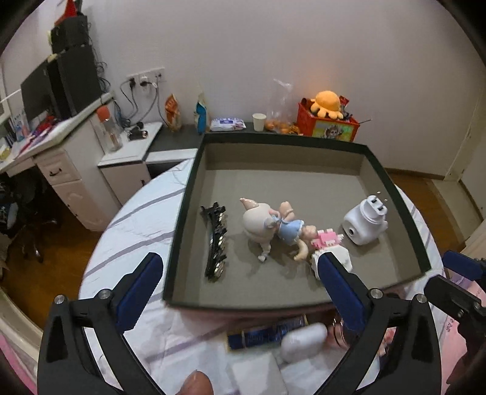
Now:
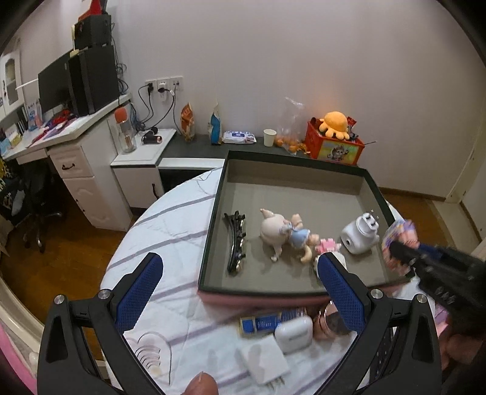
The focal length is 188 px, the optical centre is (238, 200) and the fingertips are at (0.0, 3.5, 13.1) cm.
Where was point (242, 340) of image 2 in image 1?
[230, 357]
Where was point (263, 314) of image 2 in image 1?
[253, 327]
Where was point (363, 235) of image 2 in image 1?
[369, 223]
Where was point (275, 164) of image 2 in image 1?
[260, 145]
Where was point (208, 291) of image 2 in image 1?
[179, 305]
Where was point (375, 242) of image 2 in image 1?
[384, 230]
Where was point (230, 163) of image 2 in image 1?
[208, 147]
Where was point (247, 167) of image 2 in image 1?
[228, 151]
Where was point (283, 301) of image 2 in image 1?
[275, 310]
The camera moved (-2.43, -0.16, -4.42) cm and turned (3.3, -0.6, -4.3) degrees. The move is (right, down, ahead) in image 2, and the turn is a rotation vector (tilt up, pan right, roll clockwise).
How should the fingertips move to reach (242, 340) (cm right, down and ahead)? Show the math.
Match in image 1: (230, 357)
Lens distortion: too large to triangulate
Depth ≈ 16.6 cm
Right of the camera ≈ 0.5 cm
Down from the camera ≈ 15.7 cm
From the fingertips = (right, down, depth) − fingertips = (0.5, 15.7, 16.6) − (0.0, 3.5, 13.1) = (0.5, 12.2, 3.5) cm
Would the fingertips close on that exact spot? no
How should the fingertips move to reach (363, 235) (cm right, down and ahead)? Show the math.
Match in image 1: (369, 223)
Lens distortion: too large to triangulate
Depth ≈ 22.1 cm
Right of the camera ≈ 17.8 cm
Down from the camera ≈ 5.1 cm
From the fingertips = (right, down, depth) − fingertips = (17.8, 5.1, 22.1) − (0.0, 3.5, 13.1) = (17.8, 1.6, 9.0) cm
Would the fingertips close on that exact spot? no
